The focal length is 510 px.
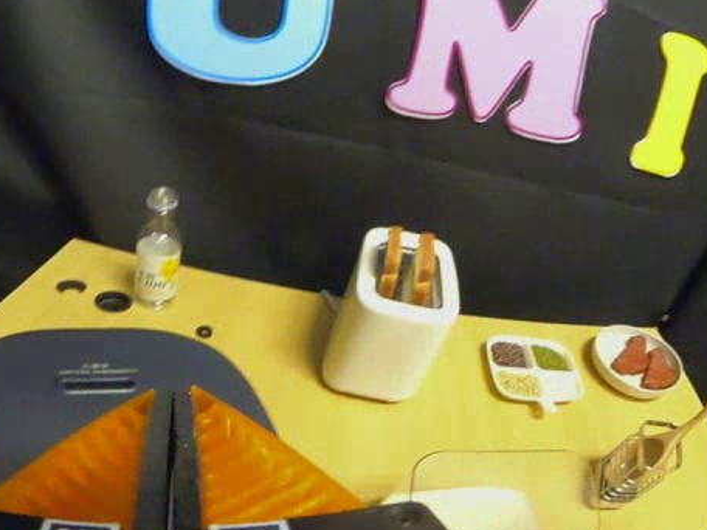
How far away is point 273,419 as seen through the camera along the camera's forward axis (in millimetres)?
569

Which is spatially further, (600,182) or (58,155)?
(600,182)

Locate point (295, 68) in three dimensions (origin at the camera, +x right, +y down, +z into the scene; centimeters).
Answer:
(-7.6, -33.1, 68.9)

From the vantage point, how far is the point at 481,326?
2.798 feet

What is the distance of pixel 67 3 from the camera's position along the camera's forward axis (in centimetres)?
57.5

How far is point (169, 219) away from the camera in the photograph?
0.65 m

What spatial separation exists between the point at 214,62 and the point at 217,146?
0.493ft

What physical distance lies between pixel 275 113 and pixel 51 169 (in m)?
0.40

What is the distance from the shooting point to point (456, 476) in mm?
510

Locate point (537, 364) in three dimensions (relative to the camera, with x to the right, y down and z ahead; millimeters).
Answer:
(303, 189, 748)

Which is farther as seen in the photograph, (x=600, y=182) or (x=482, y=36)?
(x=600, y=182)

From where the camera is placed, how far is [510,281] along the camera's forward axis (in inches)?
35.73

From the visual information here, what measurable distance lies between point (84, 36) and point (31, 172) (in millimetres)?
293

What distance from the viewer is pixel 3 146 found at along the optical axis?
2.196ft

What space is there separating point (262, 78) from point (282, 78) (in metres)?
0.03

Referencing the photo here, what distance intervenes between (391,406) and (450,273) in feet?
0.68

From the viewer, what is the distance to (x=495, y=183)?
2.670 feet

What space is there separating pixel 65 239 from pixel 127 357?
22.88 inches

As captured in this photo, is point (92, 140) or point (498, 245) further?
point (498, 245)

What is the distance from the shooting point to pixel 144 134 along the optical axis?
0.70 m

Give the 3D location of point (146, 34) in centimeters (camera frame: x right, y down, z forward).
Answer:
(-30.2, -39.8, 63.0)
